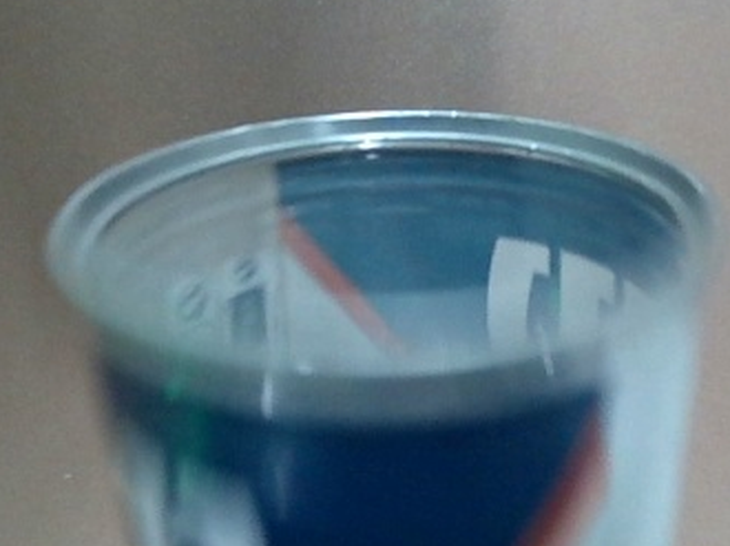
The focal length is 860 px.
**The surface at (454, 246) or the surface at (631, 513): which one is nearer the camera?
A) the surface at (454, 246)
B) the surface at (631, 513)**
B) the surface at (631, 513)

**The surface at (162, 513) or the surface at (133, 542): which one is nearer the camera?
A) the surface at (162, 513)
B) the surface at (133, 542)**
A) the surface at (162, 513)

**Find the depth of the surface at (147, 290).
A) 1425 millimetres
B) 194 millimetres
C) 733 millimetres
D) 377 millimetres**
B) 194 millimetres

